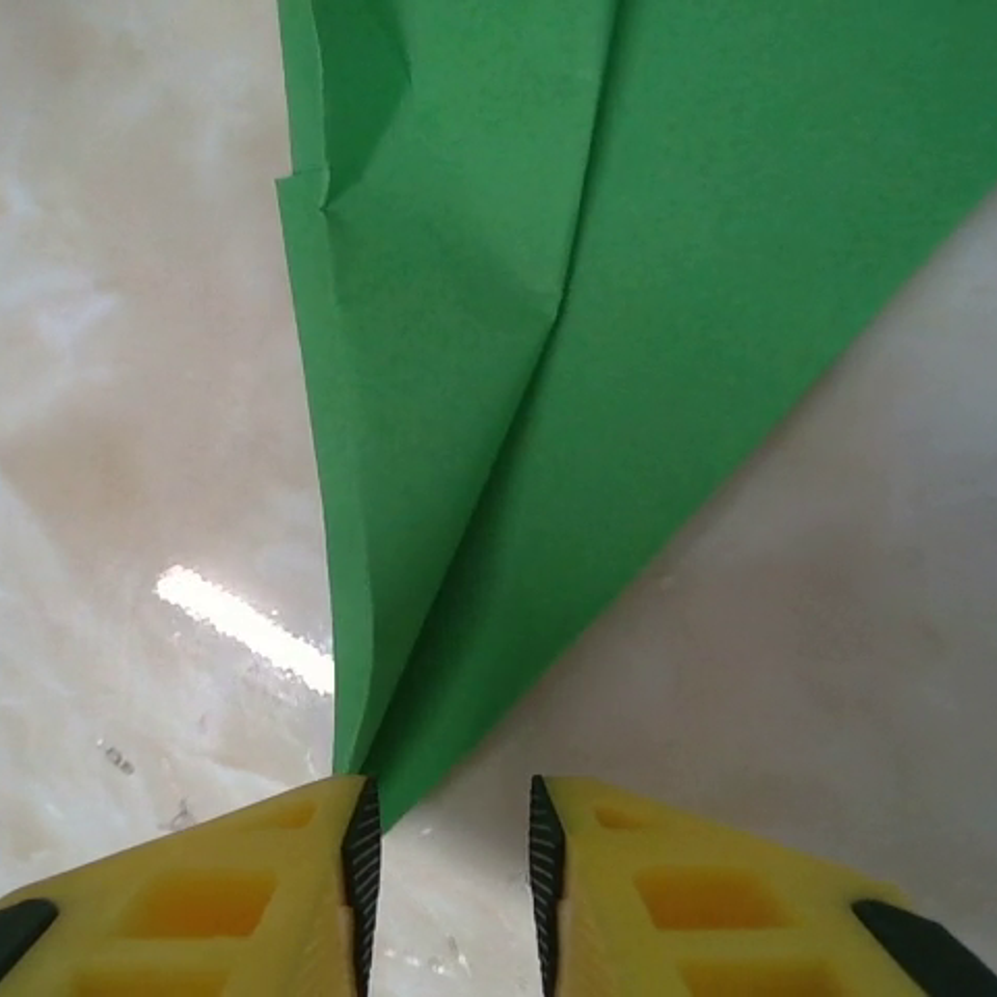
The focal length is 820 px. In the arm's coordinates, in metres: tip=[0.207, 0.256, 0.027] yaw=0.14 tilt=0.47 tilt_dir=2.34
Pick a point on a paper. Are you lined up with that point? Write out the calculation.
Paper: at (617, 312)
Going straight down, the gripper lands at: (495, 755)
Gap right in the image ~ 0.016 m
Gap up in the image ~ 0.058 m
Image right, in the arm's axes = (cos(yaw), sin(yaw)) = (cos(0.14), sin(0.14)) = (0.990, 0.140)
Image up, in the arm's axes = (-sin(yaw), cos(yaw)) = (-0.140, 0.990)
Move = gap right * image right + gap up * image up = 0.016 * (0.990, 0.140) + 0.058 * (-0.140, 0.990) = (0.008, 0.060) m
Goal = tip + move = (0.207, 0.256) + (0.008, 0.060) = (0.215, 0.316) m
Length of the move = sqrt(0.008**2 + 0.060**2) = 0.061 m
Lined up (within 0.02 m)? 0.061 >= 0.02, so no
